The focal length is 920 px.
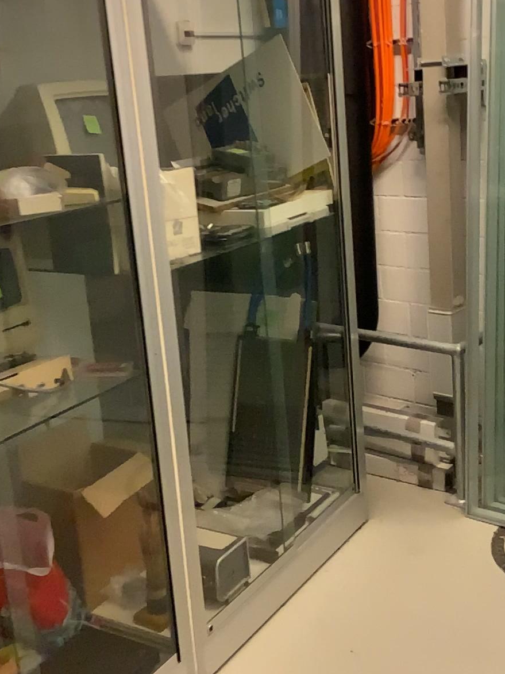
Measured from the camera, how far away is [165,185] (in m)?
2.52

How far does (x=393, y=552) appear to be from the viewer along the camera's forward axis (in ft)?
9.89

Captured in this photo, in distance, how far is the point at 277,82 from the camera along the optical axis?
273cm

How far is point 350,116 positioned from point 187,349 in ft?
3.65

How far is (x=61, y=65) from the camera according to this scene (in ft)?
9.62

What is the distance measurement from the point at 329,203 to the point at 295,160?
0.23 meters

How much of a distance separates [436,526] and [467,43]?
170 cm

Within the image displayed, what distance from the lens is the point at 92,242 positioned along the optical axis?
7.86 feet

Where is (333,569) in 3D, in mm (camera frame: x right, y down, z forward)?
(258, 733, 2948)

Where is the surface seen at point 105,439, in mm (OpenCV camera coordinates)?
(-440, 307, 2814)

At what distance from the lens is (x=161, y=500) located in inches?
91.7

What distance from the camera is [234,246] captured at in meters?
3.15

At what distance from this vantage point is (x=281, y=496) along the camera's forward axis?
3.18 m

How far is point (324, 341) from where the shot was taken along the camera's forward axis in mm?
3285

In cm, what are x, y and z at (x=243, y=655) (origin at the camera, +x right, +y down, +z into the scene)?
(-2, 87, 257)
